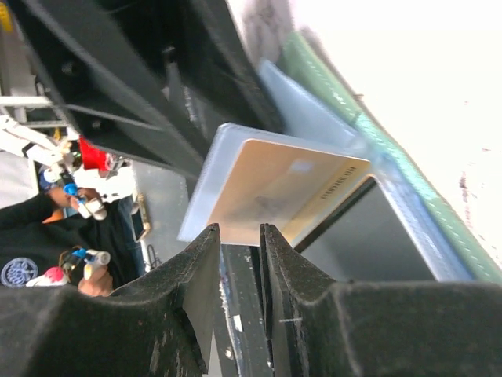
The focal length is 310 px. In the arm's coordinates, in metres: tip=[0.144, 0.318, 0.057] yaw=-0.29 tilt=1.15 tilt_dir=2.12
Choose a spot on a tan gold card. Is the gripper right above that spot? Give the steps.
Tan gold card: pixel (286, 186)
Where the gripper would land: (255, 228)
Offset right in the image ≈ 0.017 m
Offset up in the image ≈ 0.023 m
Image right, in the arm's axes = (cos(yaw), sin(yaw)) = (cos(-0.29), sin(-0.29)) = (0.958, -0.286)
Image up, in the arm's axes = (-sin(yaw), cos(yaw)) = (0.286, 0.958)
Move = offset right · image right + offset up · image up = 0.017 · (0.958, -0.286) + 0.023 · (0.286, 0.958) = (0.023, 0.017) m
Target = tip + move = (0.144, 0.318) + (0.023, 0.017) = (0.167, 0.335) m
Length of the move = √(0.023² + 0.017²) = 0.029 m
Lined up (within 0.02 m)? 0.029 ≥ 0.02, so no
